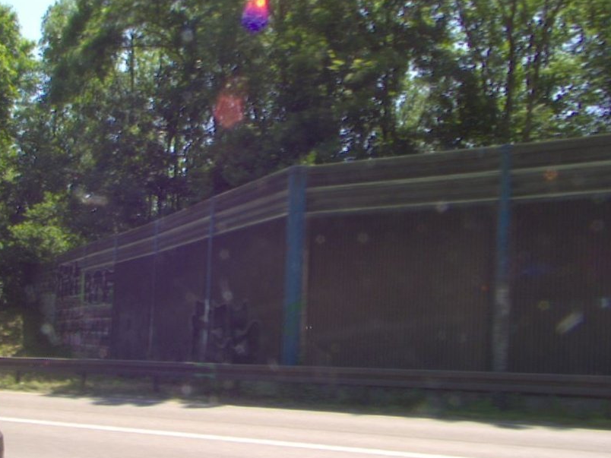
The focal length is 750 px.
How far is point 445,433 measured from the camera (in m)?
11.2

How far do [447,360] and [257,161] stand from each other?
299 inches

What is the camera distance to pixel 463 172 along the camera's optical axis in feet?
50.7

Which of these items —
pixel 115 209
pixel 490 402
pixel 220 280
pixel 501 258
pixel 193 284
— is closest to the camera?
pixel 490 402

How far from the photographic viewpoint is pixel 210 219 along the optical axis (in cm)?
2014

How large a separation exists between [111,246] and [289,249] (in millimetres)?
12645

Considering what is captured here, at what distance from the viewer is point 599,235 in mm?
14352

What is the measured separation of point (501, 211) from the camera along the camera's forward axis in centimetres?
1503

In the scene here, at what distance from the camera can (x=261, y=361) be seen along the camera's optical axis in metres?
16.9

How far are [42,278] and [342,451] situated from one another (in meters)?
30.1

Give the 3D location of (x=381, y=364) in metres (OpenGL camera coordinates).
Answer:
(1.48, -2.63, -15.36)

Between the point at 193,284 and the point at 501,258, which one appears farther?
the point at 193,284

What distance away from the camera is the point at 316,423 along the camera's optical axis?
38.8ft

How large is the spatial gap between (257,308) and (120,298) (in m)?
9.83

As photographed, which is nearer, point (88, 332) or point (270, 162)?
point (270, 162)

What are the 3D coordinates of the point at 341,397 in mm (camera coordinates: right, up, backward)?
(696, -3176, -14769)

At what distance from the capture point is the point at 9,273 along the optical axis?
4094 cm

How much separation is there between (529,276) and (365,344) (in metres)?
3.24

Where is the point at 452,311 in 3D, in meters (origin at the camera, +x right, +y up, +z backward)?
(2.74, -1.55, -15.04)

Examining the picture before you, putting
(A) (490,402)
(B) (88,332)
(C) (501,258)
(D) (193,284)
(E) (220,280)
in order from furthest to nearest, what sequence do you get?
(B) (88,332) → (D) (193,284) → (E) (220,280) → (C) (501,258) → (A) (490,402)

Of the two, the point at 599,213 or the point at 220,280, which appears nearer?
the point at 599,213

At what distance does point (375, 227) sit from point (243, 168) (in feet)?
18.8

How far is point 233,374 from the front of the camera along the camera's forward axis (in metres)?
14.9
